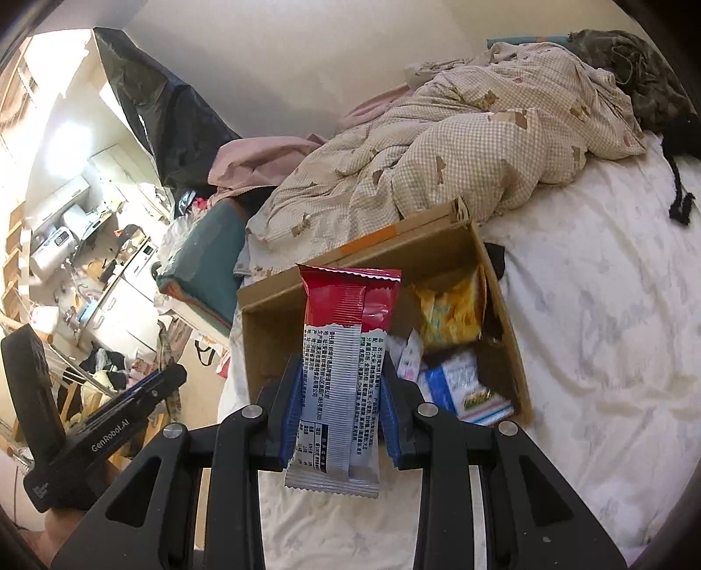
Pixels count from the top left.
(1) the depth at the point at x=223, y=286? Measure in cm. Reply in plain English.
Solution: I'd say 69.5 cm.
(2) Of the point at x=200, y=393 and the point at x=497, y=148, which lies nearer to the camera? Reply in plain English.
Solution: Closer: the point at x=497, y=148
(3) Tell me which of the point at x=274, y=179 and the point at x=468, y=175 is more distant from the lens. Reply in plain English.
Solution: It would be the point at x=274, y=179.
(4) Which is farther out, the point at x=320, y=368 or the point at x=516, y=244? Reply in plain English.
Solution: The point at x=516, y=244 is further.
